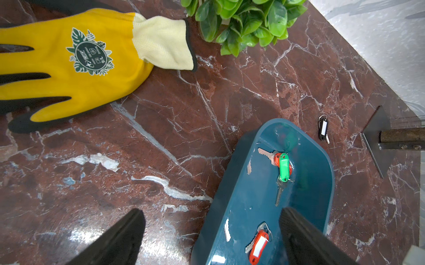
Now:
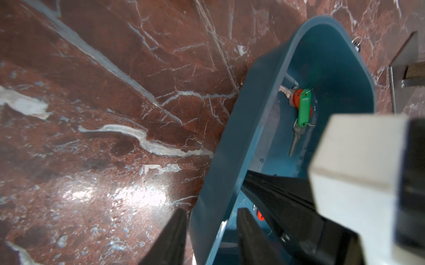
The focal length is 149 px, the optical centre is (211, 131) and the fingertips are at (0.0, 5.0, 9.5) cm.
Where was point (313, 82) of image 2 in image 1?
[288, 148]
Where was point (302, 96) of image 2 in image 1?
[281, 158]
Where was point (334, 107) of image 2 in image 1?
[306, 167]
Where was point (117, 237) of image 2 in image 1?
[139, 260]
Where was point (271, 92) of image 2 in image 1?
[243, 166]
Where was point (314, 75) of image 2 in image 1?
[288, 143]
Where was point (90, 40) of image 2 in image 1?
[146, 129]
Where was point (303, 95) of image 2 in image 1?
[282, 157]
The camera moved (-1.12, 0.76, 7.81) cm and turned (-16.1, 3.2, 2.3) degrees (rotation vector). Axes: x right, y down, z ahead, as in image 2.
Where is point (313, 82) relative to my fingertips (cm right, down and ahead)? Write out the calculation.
Same point in image 1: (288, 148)
Lens distortion: small
With the camera's turn undone = (288, 148) rotated by (16.1, -3.2, -2.3) degrees = (278, 103)
Shift in x = 278 − 313 = -35 px
Pixels from centre = 278 − 211 = 67 px
Depth = (focal length × move right − pixels from centre × move ahead) / shift = (149 × (-1.12) − 67 × 7.81) / (-35) = (-166.88 − 523.27) / (-35) = -690.15 / (-35) = 19.7 cm
Right of the camera ≈ 13.5 cm
Down from the camera ≈ -6.1 cm
Offset = (right, down, depth) − fingertips = (13.5, -6.1, 19.7) − (0.0, 5.0, 9.5) = (13.5, -11.1, 10.2) cm
If I closed now, would that point be between the fingertips? no
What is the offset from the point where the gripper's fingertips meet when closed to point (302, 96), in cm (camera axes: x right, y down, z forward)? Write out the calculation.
Same point in image 1: (281, 158)
Lens distortion: small
With the camera's turn undone = (281, 158) rotated by (16.1, -3.2, -2.3) degrees = (271, 113)
Shift in x = 271 − 302 = -31 px
Pixels from centre = 271 − 211 = 60 px
Depth = (focal length × move right − pixels from centre × move ahead) / shift = (149 × (-1.12) − 60 × 7.81) / (-31) = (-166.88 − 468.6) / (-31) = -635.48 / (-31) = 20.5 cm
Right of the camera ≈ 12.5 cm
Down from the camera ≈ -4.6 cm
Offset = (right, down, depth) − fingertips = (12.5, -4.6, 20.5) − (0.0, 5.0, 9.5) = (12.5, -9.6, 11.0) cm
If I closed now, would that point be between the fingertips? no
